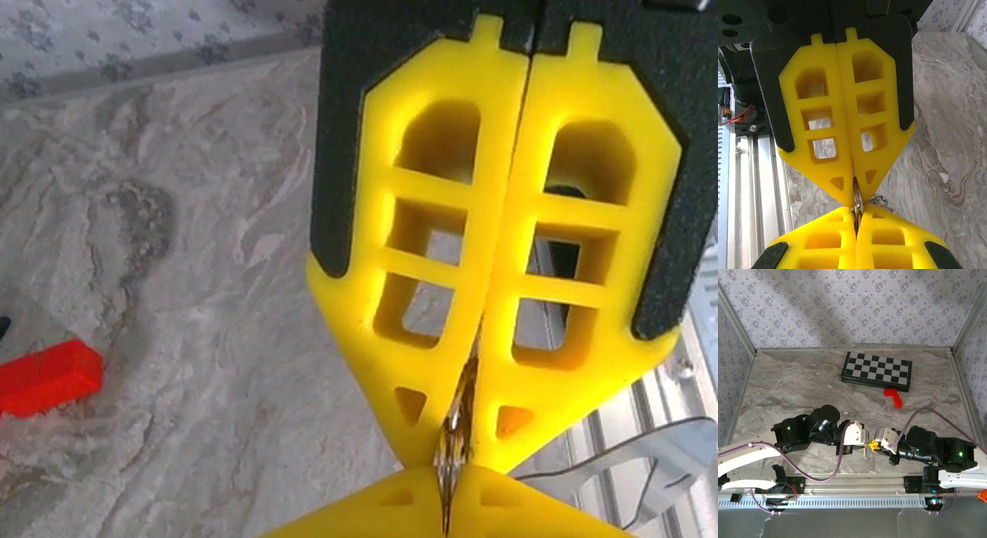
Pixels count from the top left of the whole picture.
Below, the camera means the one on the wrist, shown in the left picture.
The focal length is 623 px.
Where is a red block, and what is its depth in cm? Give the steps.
Location: (0, 400)
Edges: (37, 351), (57, 406)
Size in pixels = √((57 − 37)² + (406 − 351)²) = 59 px
True size ≈ 3.9 cm
Depth = focal length × true size ÷ size in pixels = 623 × 3.9 ÷ 59 = 41.2 cm
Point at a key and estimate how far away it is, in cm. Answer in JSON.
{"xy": [452, 428], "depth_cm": 9.1}
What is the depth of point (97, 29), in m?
0.66
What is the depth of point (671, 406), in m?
0.36
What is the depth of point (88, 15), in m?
0.65
